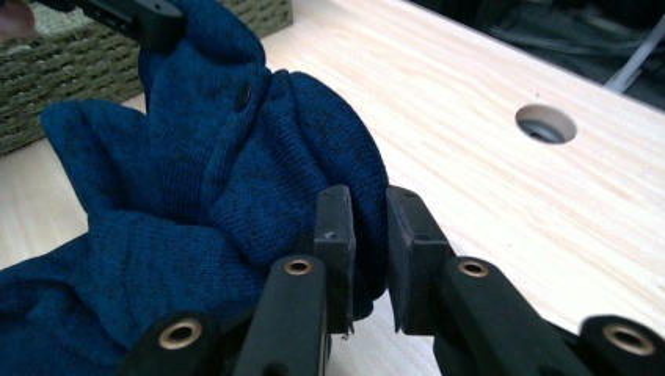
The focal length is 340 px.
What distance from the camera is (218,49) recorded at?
0.138 meters

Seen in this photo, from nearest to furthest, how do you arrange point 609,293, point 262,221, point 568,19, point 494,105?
point 262,221 → point 609,293 → point 494,105 → point 568,19

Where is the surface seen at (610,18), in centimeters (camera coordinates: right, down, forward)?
(130.0, -79.2, 157.9)

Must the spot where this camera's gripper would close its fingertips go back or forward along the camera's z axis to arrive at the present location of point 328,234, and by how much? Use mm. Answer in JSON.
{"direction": "back", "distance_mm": 39}

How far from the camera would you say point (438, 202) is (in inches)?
9.84

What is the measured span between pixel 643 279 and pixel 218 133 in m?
0.263

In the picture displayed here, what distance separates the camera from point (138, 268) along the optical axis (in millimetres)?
108

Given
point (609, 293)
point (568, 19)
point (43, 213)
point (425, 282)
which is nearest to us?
point (425, 282)

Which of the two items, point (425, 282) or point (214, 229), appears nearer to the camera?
point (425, 282)

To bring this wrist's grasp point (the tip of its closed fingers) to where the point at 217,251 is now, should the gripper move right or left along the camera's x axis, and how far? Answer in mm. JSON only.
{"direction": "left", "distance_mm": 41}

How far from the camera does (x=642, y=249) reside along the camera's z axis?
223 mm

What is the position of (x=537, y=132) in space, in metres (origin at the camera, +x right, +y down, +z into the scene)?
(0.182, -0.049, 0.301)

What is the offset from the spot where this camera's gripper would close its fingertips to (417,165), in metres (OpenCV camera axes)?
(0.059, -0.024, 0.159)

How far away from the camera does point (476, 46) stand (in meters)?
0.369

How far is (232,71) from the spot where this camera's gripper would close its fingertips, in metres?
0.075

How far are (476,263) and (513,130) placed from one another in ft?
0.868

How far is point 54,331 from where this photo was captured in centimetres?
14.9

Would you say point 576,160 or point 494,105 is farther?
point 494,105

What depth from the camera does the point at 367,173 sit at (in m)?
0.101

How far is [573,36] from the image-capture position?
153.4 centimetres

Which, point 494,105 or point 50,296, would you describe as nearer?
point 50,296

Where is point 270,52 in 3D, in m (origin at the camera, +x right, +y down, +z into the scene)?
(-0.067, -0.148, 0.371)

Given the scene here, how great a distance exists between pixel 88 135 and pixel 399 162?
0.673 ft

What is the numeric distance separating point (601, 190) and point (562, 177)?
2.7cm

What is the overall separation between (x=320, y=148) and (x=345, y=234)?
3.9 centimetres

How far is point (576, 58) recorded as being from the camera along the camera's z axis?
1.475 m
